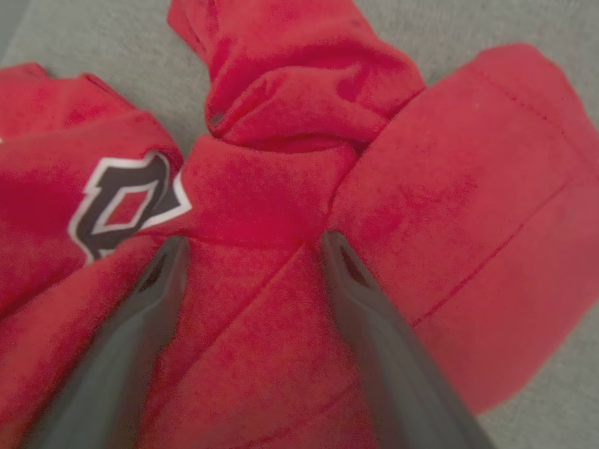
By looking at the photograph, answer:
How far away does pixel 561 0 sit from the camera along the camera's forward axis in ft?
0.49

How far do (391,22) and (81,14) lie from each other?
0.484 ft

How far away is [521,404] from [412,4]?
0.17 m

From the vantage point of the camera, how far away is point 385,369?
0.221ft

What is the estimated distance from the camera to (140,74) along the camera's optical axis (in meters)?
0.15

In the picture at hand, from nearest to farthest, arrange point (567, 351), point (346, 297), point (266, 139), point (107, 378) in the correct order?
point (107, 378)
point (346, 297)
point (266, 139)
point (567, 351)

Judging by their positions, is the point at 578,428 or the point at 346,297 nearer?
the point at 346,297

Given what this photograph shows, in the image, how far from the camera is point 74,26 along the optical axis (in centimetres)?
15.0

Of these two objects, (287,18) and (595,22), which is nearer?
(287,18)

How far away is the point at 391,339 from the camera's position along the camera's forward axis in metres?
0.07

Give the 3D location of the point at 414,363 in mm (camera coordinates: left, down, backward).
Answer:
(-22, 26, -66)

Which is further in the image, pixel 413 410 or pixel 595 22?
pixel 595 22

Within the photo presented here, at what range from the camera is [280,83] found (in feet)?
0.36

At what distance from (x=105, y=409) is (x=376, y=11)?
170 mm

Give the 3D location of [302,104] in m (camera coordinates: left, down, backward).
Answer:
(-0.001, -0.039, -0.108)

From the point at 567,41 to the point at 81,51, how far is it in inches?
8.73

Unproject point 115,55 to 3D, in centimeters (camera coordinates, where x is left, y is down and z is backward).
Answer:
(8.6, -8.0, -14.8)

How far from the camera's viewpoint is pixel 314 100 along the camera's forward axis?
108 mm

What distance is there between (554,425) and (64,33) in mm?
282

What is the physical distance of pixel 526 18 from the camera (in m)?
0.15

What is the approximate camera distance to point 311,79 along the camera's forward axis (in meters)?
0.11

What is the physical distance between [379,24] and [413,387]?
5.69 inches

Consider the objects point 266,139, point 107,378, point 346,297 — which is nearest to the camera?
point 107,378
